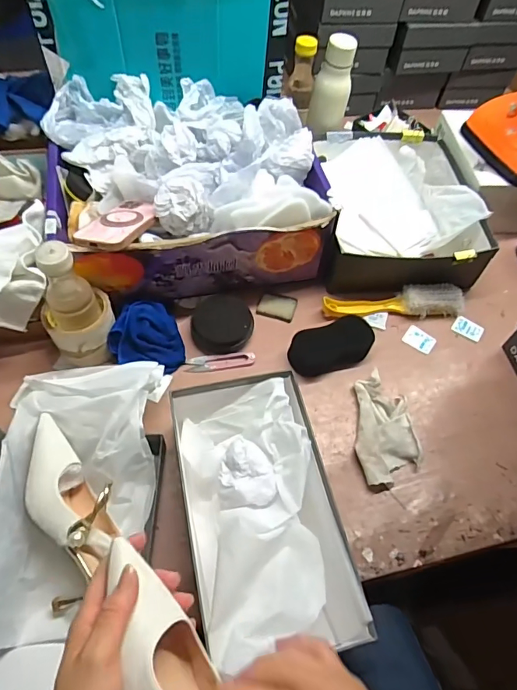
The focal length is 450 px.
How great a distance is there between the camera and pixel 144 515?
54.2 cm

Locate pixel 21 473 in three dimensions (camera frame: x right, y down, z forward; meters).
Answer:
(-0.269, 0.145, 0.514)

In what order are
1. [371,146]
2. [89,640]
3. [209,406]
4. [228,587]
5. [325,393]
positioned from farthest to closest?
[371,146] → [325,393] → [209,406] → [228,587] → [89,640]

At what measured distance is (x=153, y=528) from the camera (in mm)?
543

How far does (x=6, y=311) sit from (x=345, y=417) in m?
0.481

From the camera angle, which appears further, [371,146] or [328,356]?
[371,146]

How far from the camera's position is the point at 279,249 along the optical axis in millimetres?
671

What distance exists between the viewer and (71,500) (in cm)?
54.8

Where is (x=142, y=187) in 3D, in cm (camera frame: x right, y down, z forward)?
(-17.4, -23.7, 68.2)

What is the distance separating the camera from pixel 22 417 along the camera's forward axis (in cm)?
54.9

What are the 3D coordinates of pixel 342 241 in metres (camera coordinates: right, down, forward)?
(0.150, -0.183, 0.804)

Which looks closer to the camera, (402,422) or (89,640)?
(89,640)

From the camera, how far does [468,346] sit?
0.717 meters

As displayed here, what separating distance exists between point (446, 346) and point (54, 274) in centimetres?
56.9

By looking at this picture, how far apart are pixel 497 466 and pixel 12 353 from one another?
703mm

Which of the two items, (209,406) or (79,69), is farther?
(79,69)

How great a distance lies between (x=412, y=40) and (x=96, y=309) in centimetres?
82.5

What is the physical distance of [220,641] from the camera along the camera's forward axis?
1.339ft

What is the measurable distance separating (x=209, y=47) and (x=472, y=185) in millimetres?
477

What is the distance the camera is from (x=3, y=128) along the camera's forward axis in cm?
74.6

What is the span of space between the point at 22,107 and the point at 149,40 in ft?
0.770

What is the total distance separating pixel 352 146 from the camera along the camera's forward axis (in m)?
0.851

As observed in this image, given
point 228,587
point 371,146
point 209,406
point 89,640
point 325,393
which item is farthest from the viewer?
point 371,146
